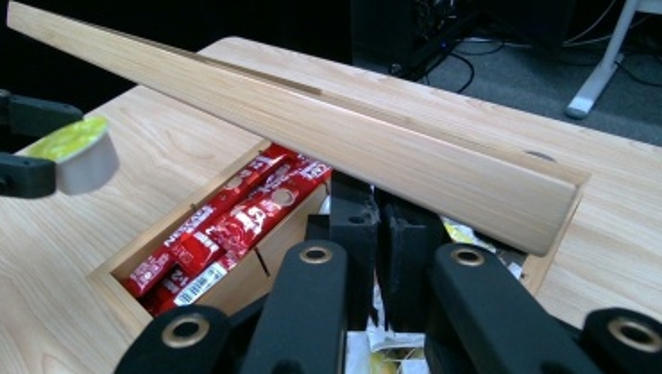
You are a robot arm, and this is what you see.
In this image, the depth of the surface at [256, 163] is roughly 301mm.
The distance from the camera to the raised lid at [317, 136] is 90mm.
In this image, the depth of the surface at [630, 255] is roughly 287mm.
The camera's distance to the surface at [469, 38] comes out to 1877mm.
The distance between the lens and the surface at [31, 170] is 203mm.
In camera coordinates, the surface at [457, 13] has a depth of 1753mm.
